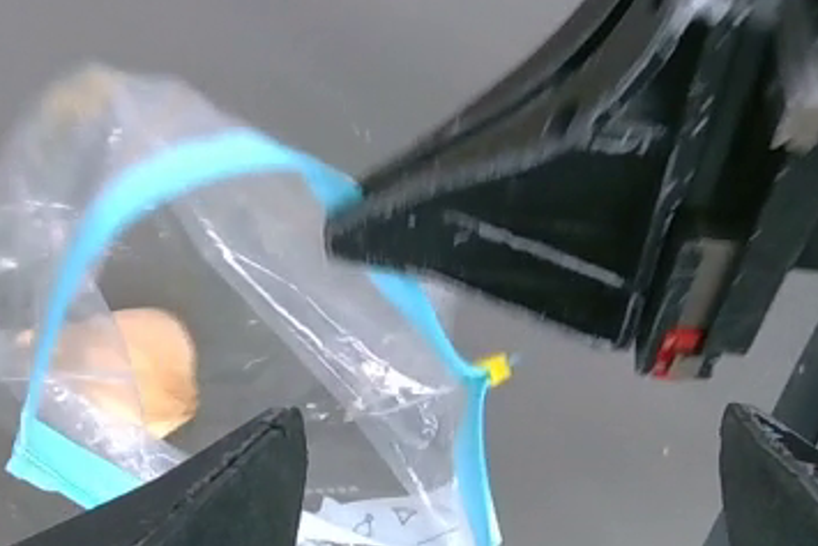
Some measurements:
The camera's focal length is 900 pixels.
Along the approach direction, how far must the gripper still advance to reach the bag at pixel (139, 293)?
154 millimeters
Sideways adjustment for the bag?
148 millimeters left
